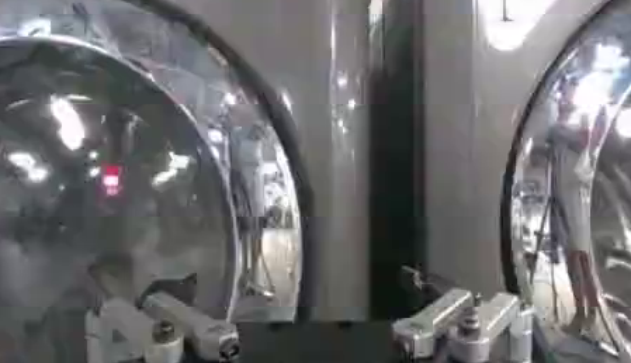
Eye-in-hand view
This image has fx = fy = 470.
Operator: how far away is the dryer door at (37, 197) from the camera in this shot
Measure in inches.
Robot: 20.5
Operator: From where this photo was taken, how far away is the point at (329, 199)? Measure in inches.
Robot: 21.0
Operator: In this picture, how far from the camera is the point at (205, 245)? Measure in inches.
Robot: 20.3
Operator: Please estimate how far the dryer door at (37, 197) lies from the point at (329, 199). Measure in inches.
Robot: 13.4
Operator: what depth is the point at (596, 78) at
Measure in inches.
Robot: 19.4
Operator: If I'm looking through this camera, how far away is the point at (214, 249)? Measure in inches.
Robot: 20.2
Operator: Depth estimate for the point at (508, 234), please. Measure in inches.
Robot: 20.0
